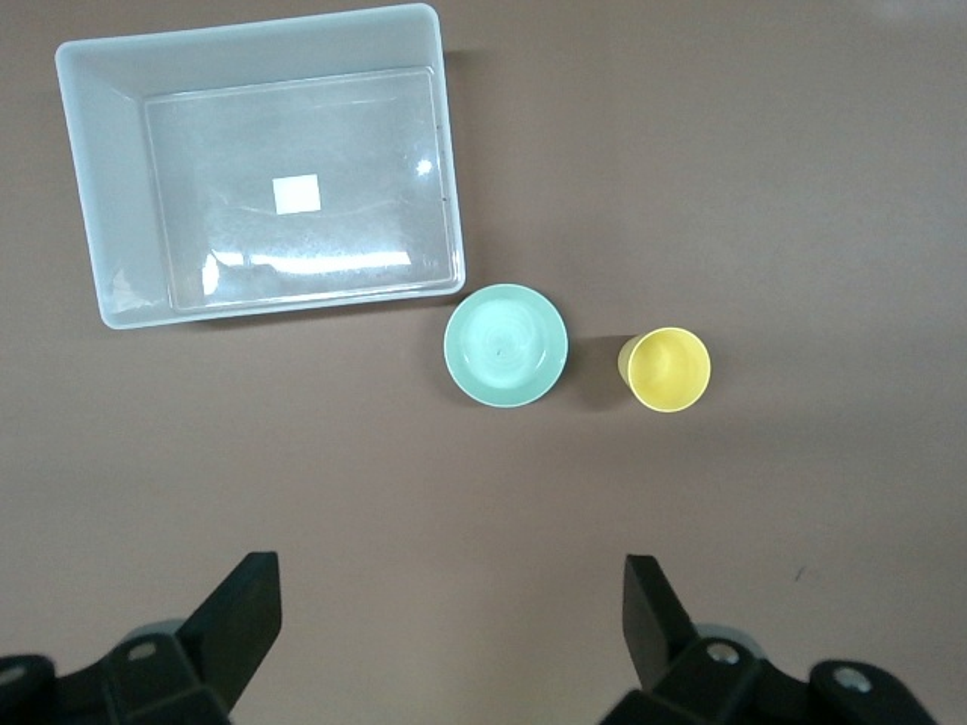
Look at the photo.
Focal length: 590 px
(1) I need the width of the bowl.
Solution: 4.9 inches.
(2) For the box and the cup, which is farther from the camera?
Solution: The cup.
(3) I'd like the distance from the camera to the bowl.
Solution: 24.0 inches.
